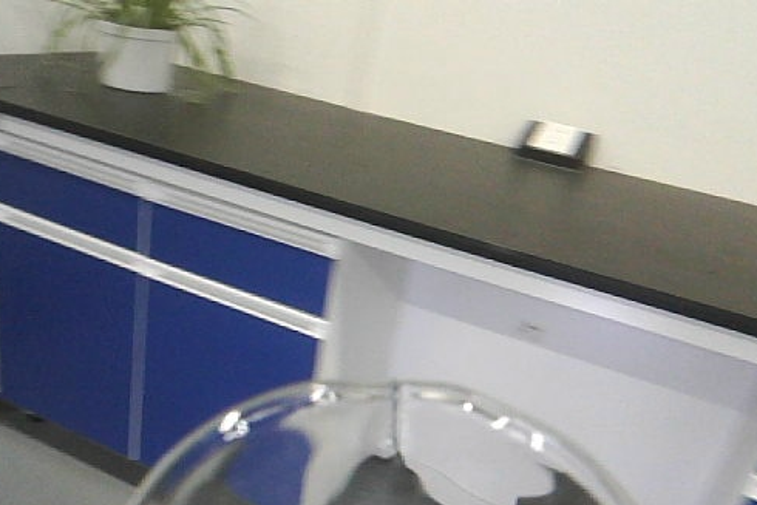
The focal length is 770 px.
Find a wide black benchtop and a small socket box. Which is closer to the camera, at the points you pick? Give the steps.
Wide black benchtop: pixel (388, 172), depth ≈ 137.5 cm
Small socket box: pixel (556, 142), depth ≈ 165.4 cm
Compare the depths: 137.5 < 165.4
Closer to the camera: wide black benchtop
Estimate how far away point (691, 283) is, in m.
1.058
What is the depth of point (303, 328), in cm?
131.5
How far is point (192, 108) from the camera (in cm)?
159.1
